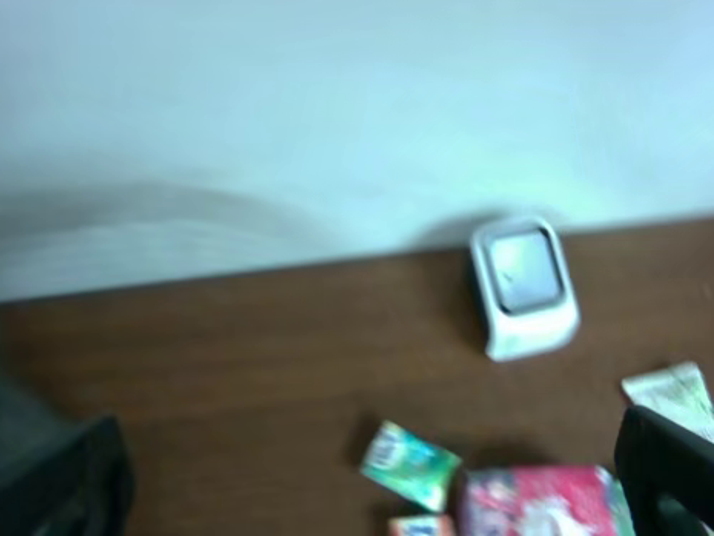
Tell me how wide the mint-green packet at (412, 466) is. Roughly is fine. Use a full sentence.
The breadth of the mint-green packet at (412, 466) is about 0.05 m.
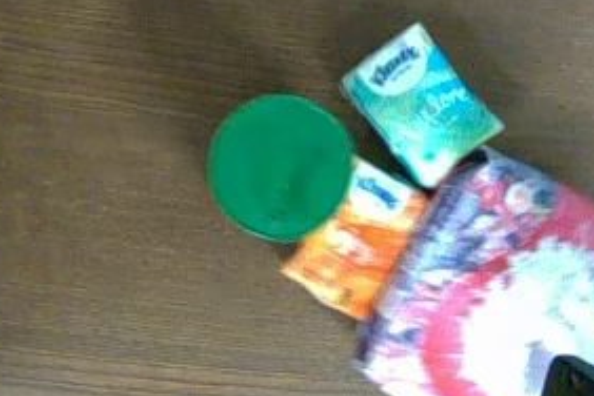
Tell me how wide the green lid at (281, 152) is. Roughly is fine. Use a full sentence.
The breadth of the green lid at (281, 152) is about 0.06 m.
